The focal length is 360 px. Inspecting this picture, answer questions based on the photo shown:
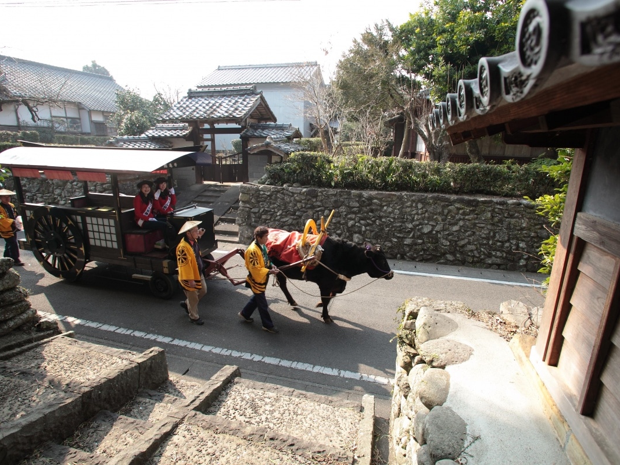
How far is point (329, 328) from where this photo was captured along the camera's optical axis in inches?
246

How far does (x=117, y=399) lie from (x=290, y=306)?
3.75m

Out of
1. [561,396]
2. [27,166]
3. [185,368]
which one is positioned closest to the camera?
[561,396]

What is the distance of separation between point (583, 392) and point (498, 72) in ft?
7.48

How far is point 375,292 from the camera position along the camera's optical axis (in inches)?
305

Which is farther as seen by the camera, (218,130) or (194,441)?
(218,130)

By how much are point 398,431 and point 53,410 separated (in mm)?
3005

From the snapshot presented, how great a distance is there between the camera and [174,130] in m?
16.0

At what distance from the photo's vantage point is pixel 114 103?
32.6m

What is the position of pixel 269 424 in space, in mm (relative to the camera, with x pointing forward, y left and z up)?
(3526, 395, -1878)

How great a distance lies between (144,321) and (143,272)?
2.21 meters

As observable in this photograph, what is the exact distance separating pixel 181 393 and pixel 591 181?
4534 millimetres

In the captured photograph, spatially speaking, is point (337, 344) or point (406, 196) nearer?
point (337, 344)

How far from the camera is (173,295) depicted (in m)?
7.29

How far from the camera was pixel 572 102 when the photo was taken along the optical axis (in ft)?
4.95

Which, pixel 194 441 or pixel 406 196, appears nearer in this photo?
pixel 194 441

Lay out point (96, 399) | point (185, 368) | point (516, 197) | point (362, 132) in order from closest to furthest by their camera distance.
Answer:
point (96, 399), point (185, 368), point (516, 197), point (362, 132)

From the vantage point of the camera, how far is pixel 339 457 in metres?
2.97

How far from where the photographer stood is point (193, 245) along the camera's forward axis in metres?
6.19

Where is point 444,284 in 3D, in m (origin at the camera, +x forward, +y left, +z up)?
(8.31, -3.15, -1.21)

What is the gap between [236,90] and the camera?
16.7 meters

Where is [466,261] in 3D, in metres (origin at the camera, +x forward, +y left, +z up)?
(9.68, -4.27, -0.78)

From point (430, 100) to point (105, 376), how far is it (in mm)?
13595
